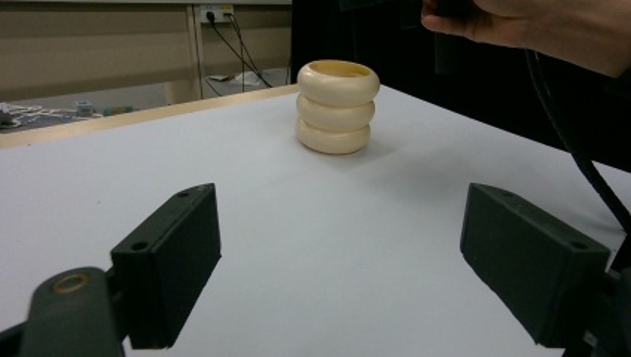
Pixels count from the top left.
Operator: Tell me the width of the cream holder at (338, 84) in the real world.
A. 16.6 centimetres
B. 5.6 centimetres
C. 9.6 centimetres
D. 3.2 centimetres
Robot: C.
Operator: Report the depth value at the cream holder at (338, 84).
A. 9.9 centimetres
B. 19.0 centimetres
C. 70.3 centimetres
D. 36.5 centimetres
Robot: D.
